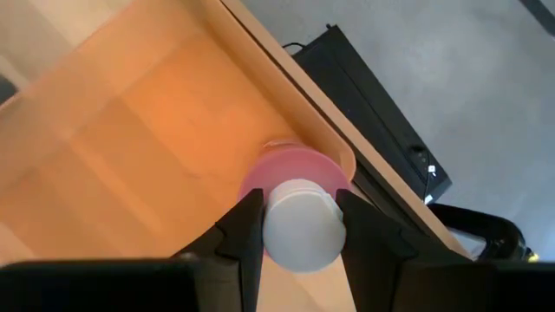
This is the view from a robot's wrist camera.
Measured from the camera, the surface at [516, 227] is 24.2 centimeters away.
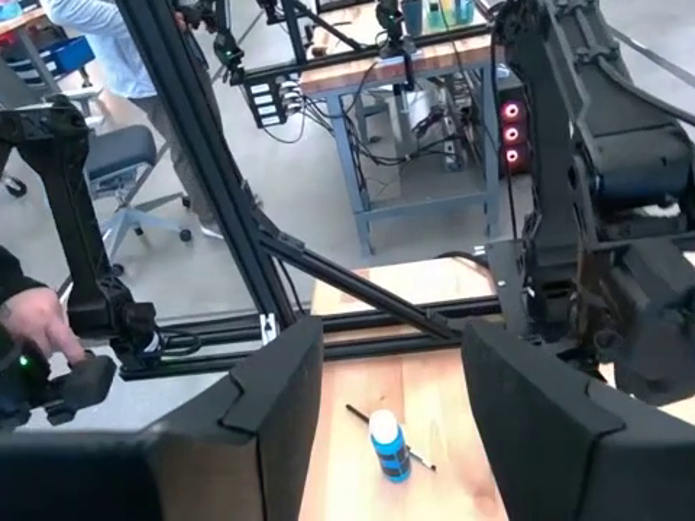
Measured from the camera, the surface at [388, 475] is 52.5 centimeters away.
